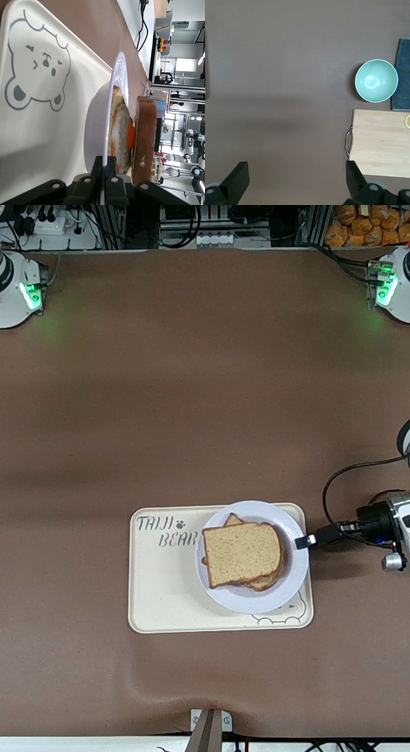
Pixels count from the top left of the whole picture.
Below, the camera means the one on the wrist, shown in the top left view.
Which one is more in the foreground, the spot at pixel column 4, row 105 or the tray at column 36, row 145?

The spot at pixel column 4, row 105

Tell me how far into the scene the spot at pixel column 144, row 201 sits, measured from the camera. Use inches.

About 4.0 inches

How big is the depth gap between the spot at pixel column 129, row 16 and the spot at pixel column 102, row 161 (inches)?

About 18.7 inches

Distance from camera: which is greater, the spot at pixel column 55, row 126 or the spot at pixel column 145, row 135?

The spot at pixel column 55, row 126

